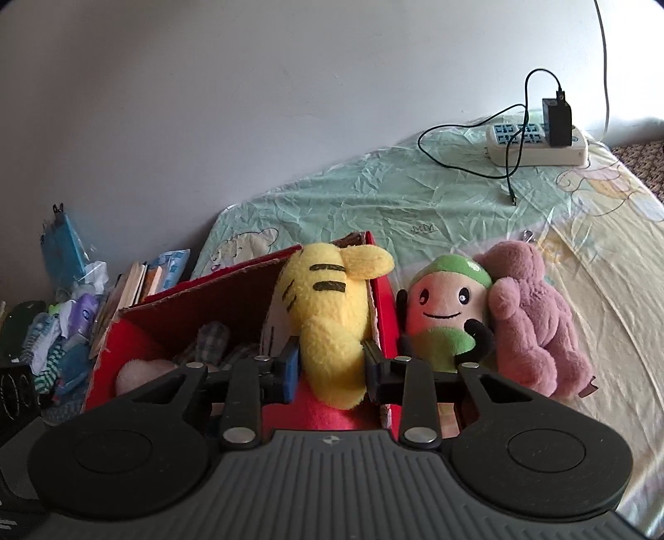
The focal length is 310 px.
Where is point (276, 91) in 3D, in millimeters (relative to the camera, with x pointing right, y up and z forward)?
(-102, 325, 493)

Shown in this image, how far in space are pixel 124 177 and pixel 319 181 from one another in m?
0.47

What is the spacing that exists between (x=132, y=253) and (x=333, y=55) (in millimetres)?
725

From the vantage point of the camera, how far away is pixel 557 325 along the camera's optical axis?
7.97 inches

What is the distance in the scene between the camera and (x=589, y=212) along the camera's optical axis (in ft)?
0.95

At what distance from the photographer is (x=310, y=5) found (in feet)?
1.24

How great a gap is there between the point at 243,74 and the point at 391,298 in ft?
1.58

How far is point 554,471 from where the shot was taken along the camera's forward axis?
0.04 metres

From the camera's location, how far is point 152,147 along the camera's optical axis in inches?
21.66

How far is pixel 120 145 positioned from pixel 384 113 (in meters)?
0.57

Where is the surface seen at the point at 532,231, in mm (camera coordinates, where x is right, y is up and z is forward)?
(239, 46, 313)

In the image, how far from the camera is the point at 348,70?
46.7cm

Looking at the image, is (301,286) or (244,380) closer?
(244,380)

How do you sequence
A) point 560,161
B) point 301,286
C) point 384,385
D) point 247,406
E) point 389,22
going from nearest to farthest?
point 247,406, point 384,385, point 301,286, point 560,161, point 389,22

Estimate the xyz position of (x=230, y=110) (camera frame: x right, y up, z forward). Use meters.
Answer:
(-0.195, 0.303, 0.513)

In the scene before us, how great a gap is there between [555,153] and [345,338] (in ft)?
1.45

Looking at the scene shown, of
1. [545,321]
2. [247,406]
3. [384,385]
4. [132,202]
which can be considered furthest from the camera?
[132,202]

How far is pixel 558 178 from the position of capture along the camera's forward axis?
1.132 feet

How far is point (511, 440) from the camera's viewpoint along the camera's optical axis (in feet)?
0.16

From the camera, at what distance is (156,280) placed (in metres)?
0.59

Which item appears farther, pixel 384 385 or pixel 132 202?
pixel 132 202

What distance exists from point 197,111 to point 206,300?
436 mm

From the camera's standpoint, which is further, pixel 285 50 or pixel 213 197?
pixel 213 197
